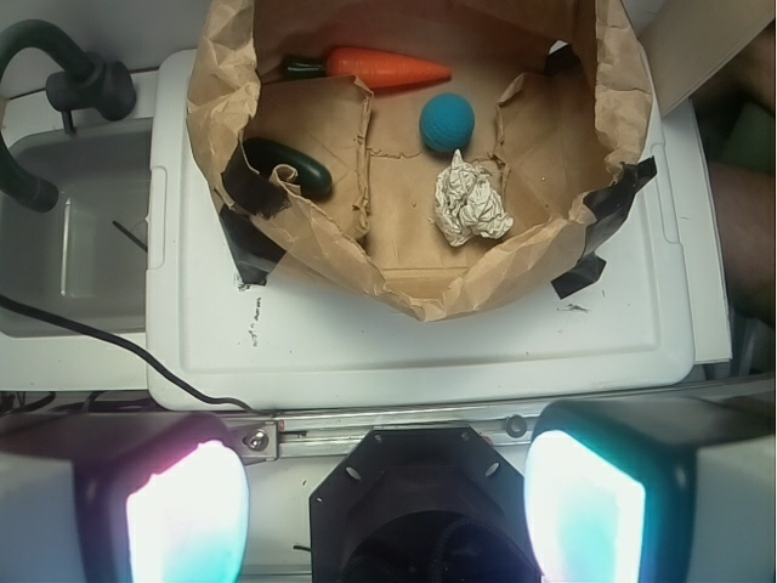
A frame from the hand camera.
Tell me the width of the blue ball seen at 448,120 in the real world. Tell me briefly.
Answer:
It's about 0.04 meters across.
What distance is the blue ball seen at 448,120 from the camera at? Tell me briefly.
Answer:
Its depth is about 0.28 meters.
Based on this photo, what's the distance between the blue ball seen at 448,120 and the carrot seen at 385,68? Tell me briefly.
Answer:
Best guess: 0.07 meters.
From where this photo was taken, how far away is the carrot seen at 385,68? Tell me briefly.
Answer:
I'd estimate 0.30 meters.
